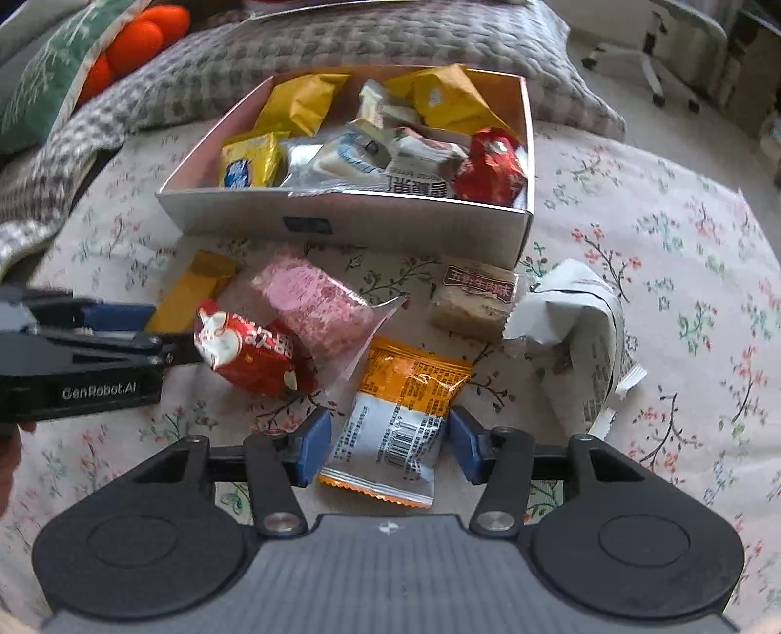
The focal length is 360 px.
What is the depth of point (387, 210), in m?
0.18
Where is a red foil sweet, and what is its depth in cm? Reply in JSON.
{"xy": [492, 177], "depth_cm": 17.3}
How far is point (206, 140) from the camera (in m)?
0.25
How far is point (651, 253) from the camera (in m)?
0.20
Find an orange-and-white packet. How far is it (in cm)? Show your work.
Location: (386, 450)
Edges: (373, 496), (418, 349)
Size in the image = √((418 − 373)² + (496 − 349)²) = 154 px
Real size ≈ 6.9 cm
Depth = focal length × real size ÷ size in the image = 360 × 6.9 ÷ 154 = 16.1 cm
